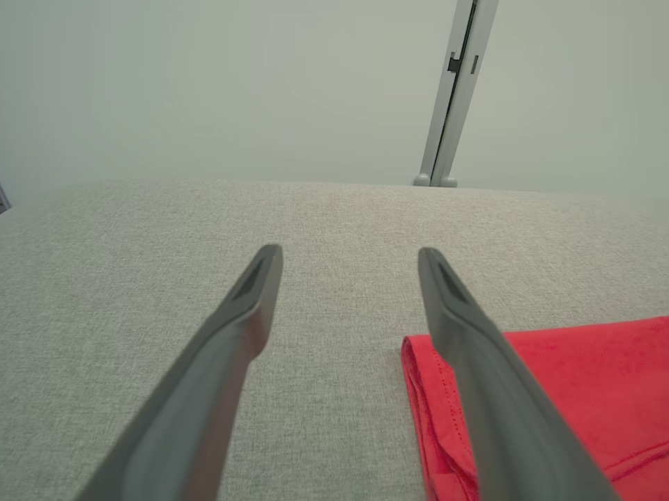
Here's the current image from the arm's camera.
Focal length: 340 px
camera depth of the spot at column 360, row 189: 42.9 cm
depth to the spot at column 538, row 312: 25.5 cm
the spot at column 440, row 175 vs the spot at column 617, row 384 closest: the spot at column 617, row 384
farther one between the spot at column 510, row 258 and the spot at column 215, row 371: the spot at column 510, row 258
